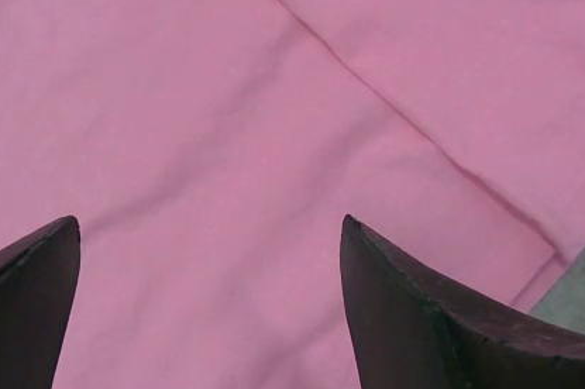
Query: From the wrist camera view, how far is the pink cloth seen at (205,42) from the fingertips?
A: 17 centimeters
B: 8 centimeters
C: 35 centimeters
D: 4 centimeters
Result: A
